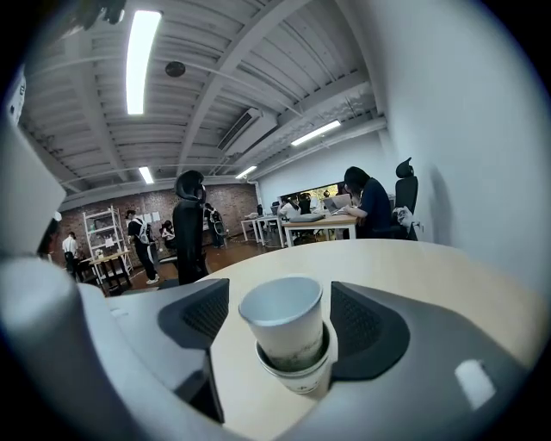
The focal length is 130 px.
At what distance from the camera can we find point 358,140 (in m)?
2.86

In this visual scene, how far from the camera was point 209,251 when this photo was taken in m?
3.89

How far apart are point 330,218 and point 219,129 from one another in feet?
9.98

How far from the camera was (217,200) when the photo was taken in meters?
5.00

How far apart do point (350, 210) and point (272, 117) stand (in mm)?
2522

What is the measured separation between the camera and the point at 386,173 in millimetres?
2593

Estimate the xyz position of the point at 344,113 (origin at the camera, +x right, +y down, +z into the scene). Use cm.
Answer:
(170.3, -267.1, 252.2)

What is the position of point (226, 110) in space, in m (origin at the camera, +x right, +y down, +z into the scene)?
(-0.986, -2.130, 2.023)

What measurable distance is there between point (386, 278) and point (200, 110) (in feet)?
8.81

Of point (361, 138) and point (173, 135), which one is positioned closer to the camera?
point (173, 135)

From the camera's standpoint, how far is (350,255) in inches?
17.27

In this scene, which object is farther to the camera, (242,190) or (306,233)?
(242,190)

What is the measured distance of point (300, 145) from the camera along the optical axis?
379.0 centimetres

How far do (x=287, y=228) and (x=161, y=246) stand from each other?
4683 millimetres

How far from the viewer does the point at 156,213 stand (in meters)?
3.65

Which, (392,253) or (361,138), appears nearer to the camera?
(392,253)

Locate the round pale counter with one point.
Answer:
(422,276)

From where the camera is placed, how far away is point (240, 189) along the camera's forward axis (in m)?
5.38
